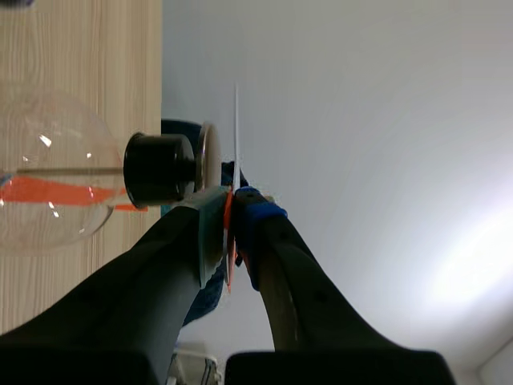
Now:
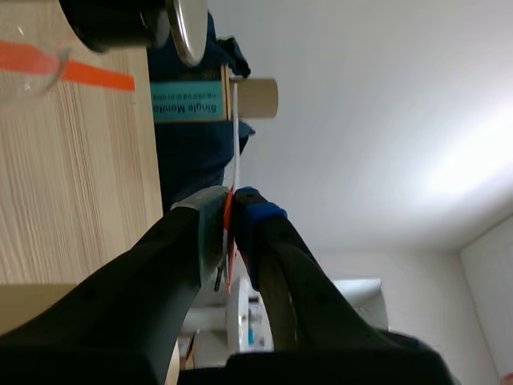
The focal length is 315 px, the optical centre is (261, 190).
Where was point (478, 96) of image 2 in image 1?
[461, 207]
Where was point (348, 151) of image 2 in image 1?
[344, 259]
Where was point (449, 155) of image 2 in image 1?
[444, 262]
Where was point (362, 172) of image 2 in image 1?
[361, 279]
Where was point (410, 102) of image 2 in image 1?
[399, 212]
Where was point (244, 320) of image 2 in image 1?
out of view
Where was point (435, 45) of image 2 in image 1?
[413, 164]
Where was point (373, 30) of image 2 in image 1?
[358, 152]
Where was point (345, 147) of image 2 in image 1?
[341, 255]
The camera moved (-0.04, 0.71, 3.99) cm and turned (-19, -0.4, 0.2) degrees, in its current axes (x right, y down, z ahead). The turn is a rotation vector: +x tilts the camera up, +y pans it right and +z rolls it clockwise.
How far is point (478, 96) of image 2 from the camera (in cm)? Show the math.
Same point in image 1: (461, 207)
Lens distortion: small
With the camera's turn undone = (461, 207) rotated by (19, 0.4, -0.2) degrees = (472, 99)
Disparity in x = 472 − 478 = -6 px, too small to triangulate
Depth ≈ 113.1 cm
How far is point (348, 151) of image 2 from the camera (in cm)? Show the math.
Same point in image 1: (344, 259)
Lens distortion: small
With the camera's turn undone = (344, 259) rotated by (19, 0.4, -0.2) degrees = (345, 153)
Disparity in x = 345 − 348 = -3 px, too small to triangulate
Depth ≈ 141.1 cm
